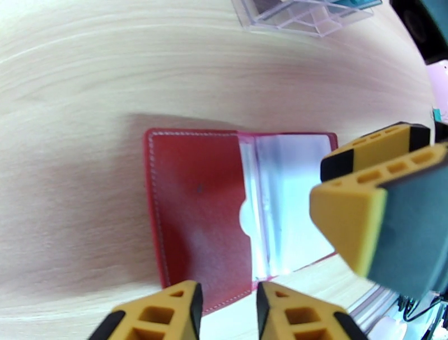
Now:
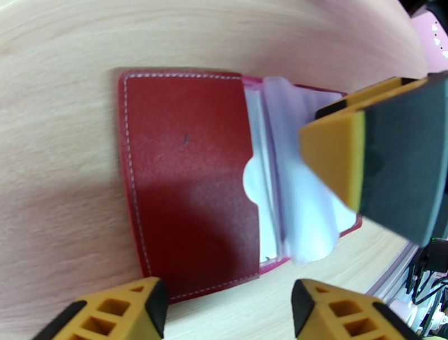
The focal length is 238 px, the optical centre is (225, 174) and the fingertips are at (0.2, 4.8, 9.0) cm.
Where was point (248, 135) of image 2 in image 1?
[242, 181]
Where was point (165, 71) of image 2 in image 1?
[179, 130]
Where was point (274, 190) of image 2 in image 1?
[261, 223]
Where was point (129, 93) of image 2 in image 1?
[154, 148]
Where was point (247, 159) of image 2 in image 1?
[242, 201]
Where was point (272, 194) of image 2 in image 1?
[260, 226]
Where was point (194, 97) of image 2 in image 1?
[202, 152]
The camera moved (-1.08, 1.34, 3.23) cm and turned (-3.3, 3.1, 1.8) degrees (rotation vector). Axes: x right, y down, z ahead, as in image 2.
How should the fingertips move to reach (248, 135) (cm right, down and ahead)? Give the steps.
Same point in image 1: (242, 181)
Lens distortion: small
With the camera's turn undone = (242, 181) rotated by (3.3, -3.1, -1.8) degrees = (229, 167)
Disparity in y = 167 - 135 = 32 px
Pixels from centre = 167 - 174 = -7 px
Depth = (focal length * move down - pixels from centre * move ahead) / disparity = (238 * 1.34 - (-7) * 3.23) / 32 = (318.92 - (-22.61)) / 32 = 341.53 / 32 = 10.7 cm
Right of the camera = (x - centre x) * depth / focal length = (248 - 225) * 10.7 / 238 = 1.0 cm
Down from the camera = (y - centre y) * depth / focal length = (135 - 174) * 10.7 / 238 = -1.8 cm
Offset = (right, down, depth) - fingertips = (1.0, -1.8, 10.7) - (0.2, 4.8, 9.0) = (0.8, -6.6, 1.7) cm
Between the fingers? no
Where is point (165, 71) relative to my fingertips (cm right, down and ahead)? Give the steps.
Same point in image 1: (179, 130)
Lens distortion: too large to triangulate
Depth by eye: about 9.2 cm
Right of the camera: about -2.6 cm
Down from the camera: about -4.4 cm
Offset = (right, down, depth) - fingertips = (-2.6, -4.4, 9.2) - (0.2, 4.8, 9.0) = (-2.8, -9.2, 0.2) cm
Between the fingers? no
